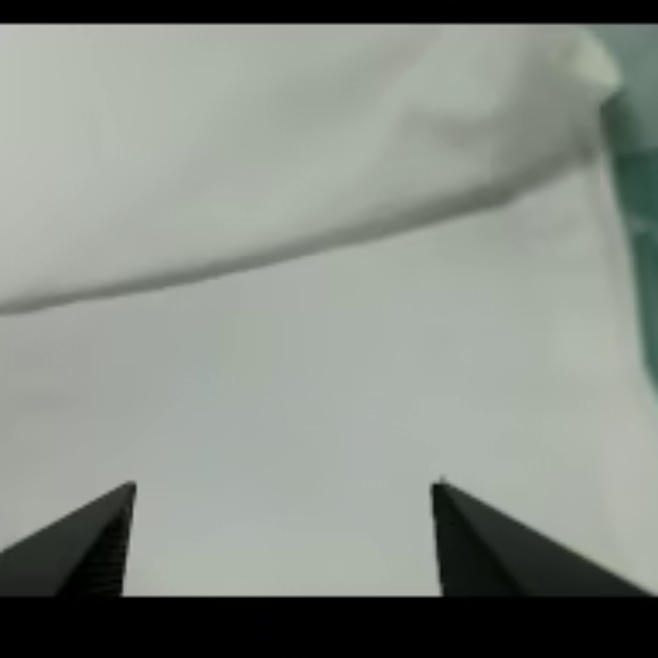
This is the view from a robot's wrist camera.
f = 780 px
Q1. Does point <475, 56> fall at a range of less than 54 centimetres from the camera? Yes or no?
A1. Yes

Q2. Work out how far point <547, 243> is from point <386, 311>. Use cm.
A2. ~6.2 centimetres

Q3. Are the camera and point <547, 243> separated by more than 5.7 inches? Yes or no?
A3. Yes

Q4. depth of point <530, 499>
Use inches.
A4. ~9.9 inches

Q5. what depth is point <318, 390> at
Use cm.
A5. ~29.6 centimetres

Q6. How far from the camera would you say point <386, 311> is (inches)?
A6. ~10.4 inches

